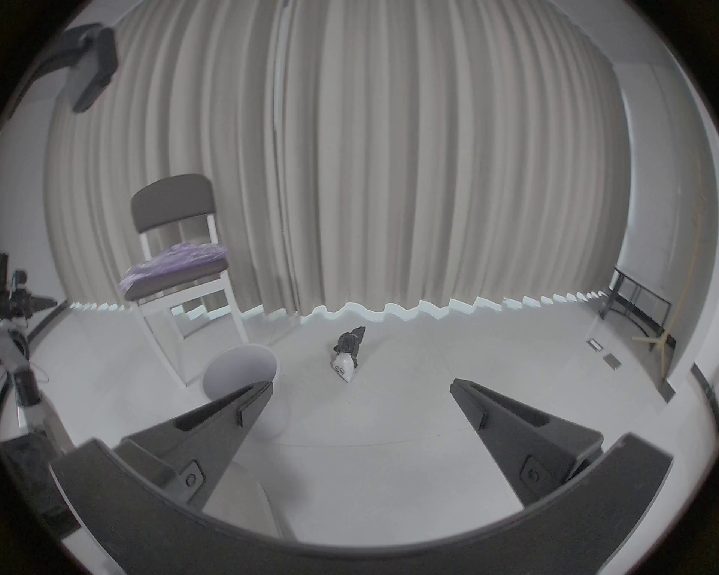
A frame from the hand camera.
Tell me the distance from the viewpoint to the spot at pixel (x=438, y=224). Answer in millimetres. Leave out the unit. 891
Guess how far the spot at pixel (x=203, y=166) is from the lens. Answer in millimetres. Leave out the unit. 682
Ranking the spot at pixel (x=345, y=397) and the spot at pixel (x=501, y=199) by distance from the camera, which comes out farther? spot at pixel (x=501, y=199)
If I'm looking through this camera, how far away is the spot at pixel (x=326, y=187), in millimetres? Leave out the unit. 772
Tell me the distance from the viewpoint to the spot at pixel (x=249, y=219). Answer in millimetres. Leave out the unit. 803
